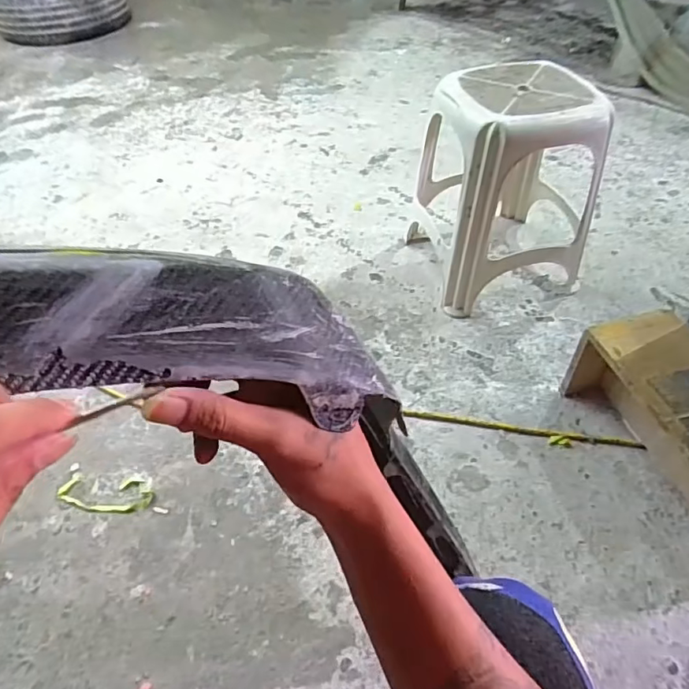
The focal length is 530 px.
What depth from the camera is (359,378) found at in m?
0.282

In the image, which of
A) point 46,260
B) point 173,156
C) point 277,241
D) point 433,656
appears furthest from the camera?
point 173,156

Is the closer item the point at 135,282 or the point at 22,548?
the point at 135,282

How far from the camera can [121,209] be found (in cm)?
164.6

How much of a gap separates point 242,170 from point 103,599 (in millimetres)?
1379

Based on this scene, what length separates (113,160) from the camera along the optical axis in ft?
6.135

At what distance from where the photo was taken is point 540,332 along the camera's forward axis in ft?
4.054

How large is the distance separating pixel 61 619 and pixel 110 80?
231.8 cm

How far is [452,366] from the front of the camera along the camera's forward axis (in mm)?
1173

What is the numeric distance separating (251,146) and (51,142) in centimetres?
76.1

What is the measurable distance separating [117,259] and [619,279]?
55.52 inches

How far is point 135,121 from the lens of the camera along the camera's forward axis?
82.15 inches

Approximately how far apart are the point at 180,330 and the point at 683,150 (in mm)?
2185

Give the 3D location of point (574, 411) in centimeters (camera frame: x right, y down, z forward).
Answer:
(47.3, 13.9, 108.1)

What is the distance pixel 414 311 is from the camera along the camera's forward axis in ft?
4.257

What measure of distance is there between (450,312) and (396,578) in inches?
40.81

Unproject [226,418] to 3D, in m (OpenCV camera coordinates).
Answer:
(-0.056, 0.035, 0.248)

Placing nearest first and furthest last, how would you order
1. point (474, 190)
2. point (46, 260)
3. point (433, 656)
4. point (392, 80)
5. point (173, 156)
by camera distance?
point (46, 260), point (433, 656), point (474, 190), point (173, 156), point (392, 80)

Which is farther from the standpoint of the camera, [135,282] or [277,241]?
[277,241]

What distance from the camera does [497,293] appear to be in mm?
1348

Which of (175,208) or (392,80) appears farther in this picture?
(392,80)

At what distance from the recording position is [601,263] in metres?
1.435

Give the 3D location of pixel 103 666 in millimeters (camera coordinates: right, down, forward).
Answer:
(-369, 493, 805)
